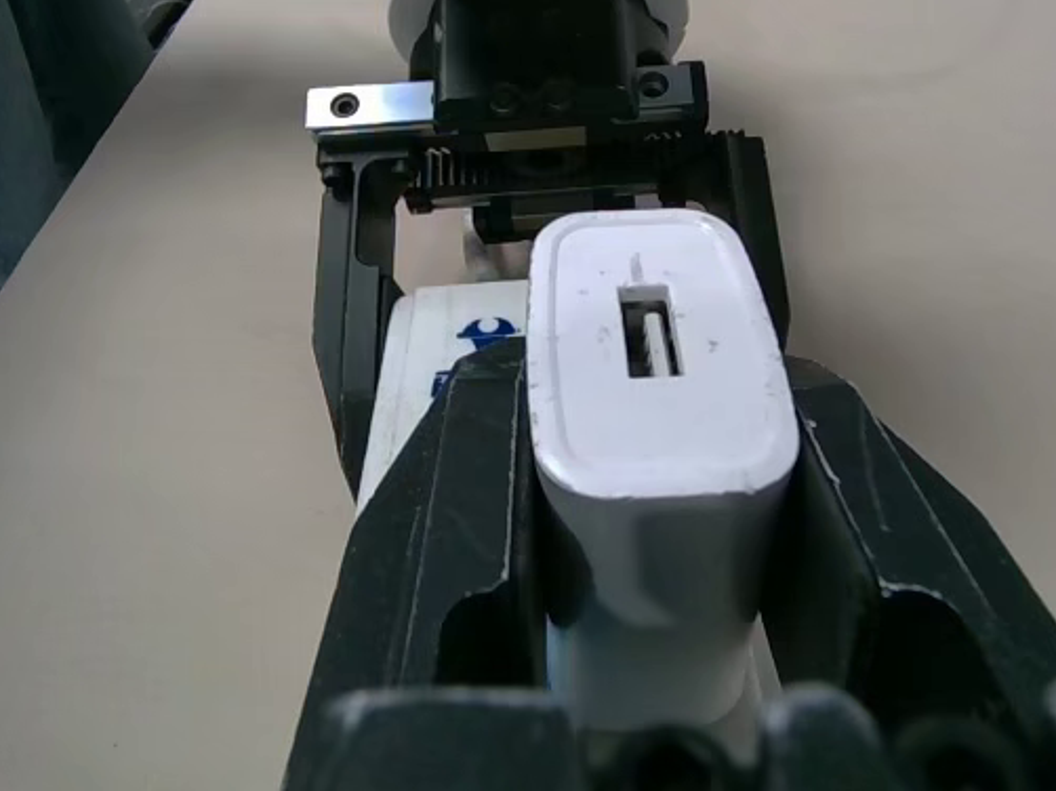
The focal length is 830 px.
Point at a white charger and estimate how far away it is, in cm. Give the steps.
Pixel: (663, 417)
Endpoints: (540, 477), (796, 456)
Size in the image = √((796 − 540)² + (477 − 456)²) = 257 px
Physical size ≈ 2.1 cm
Depth = focal length × physical size / size in the image = 830 × 2.1 / 257 = 6.8 cm
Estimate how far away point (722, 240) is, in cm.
9.0
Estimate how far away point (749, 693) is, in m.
0.09
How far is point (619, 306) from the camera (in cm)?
8.1
